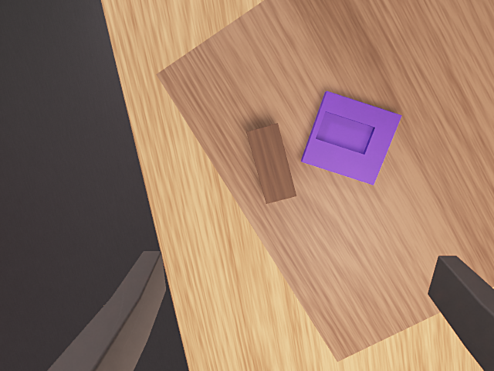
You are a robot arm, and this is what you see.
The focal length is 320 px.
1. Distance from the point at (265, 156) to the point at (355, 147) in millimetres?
~111 mm
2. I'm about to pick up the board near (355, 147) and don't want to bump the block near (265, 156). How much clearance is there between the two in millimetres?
~17 mm
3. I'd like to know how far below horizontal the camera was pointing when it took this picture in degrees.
~79°
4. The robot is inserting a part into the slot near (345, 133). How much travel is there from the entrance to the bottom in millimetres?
~8 mm
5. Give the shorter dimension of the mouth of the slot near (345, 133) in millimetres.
~34 mm
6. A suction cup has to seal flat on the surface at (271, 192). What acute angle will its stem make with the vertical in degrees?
~0°
